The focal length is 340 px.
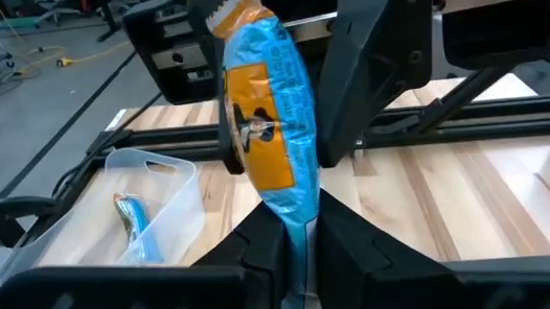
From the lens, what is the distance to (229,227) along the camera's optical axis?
41.7cm

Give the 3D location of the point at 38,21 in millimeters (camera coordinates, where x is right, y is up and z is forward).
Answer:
(-3414, 1922, 4710)

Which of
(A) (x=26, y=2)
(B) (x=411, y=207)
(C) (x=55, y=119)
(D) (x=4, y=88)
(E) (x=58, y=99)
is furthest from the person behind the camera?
(A) (x=26, y=2)

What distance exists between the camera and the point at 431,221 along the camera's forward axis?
0.385 metres

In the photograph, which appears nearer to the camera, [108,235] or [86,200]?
[108,235]

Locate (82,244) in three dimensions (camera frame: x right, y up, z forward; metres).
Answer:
(-0.244, -0.114, 0.423)

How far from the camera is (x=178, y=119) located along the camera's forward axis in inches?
24.96

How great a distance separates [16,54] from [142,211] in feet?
15.810

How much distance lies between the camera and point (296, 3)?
0.151 m

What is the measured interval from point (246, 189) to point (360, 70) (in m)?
0.377

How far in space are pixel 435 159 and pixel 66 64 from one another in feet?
13.386

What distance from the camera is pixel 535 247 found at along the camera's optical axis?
34.5cm

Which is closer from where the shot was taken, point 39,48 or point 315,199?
point 315,199

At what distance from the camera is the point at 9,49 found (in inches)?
163.03

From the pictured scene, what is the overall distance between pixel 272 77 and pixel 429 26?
0.078m

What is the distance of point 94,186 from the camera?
512 millimetres

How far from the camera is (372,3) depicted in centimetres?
11.1

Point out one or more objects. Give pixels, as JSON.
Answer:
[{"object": "clear tub", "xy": [156, 200]}]
